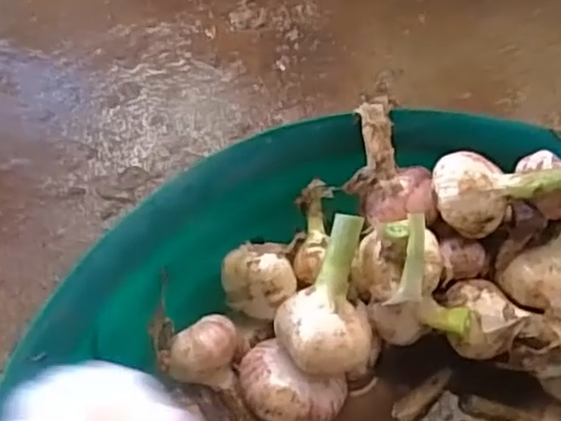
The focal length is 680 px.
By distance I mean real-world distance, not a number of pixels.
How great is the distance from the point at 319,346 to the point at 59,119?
1.310 ft

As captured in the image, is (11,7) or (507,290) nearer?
(507,290)

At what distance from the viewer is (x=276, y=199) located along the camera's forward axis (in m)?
0.50

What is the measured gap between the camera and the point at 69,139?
2.205 feet

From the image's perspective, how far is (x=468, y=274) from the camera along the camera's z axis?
477 mm

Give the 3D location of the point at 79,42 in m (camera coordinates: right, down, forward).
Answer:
(-0.223, -0.186, 0.750)

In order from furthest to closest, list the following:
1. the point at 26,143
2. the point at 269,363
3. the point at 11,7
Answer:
the point at 11,7, the point at 26,143, the point at 269,363

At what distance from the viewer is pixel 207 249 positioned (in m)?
0.48

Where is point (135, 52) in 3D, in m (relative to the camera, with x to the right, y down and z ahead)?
(-0.159, -0.173, 0.744)

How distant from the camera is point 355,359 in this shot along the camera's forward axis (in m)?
0.43

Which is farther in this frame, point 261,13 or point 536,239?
point 261,13

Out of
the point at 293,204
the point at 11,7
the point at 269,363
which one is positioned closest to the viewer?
the point at 269,363

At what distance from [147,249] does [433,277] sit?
0.19 metres

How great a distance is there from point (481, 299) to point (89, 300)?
258 millimetres

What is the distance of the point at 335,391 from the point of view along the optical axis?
0.45 meters

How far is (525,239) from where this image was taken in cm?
47.5

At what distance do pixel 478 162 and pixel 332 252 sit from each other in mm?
116

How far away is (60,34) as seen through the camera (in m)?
0.76

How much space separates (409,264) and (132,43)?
46.0 cm

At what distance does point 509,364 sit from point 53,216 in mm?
409

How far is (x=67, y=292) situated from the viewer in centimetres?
40.5

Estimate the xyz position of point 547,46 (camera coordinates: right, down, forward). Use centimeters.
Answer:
(32.2, -19.8, 83.8)
